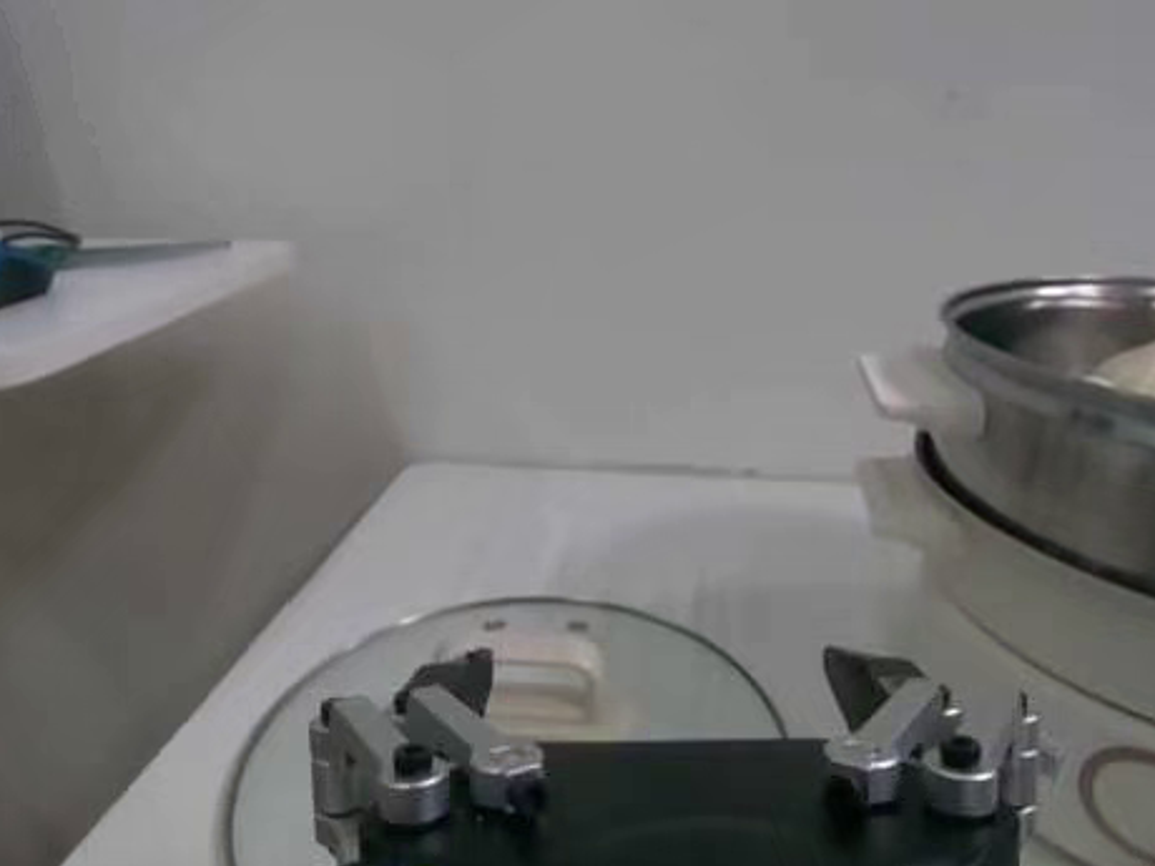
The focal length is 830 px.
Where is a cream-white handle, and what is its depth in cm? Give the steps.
Position in the image: (920, 392)
Edge pixels: (870, 391), (977, 391)
Size in the image = 977 − 870 = 107 px
Actual size ≈ 4.6 cm
Depth = focal length × actual size / size in the image = 830 × 4.6 / 107 = 35.7 cm
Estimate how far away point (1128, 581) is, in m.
0.305
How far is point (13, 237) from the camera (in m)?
0.605
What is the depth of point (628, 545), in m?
0.639
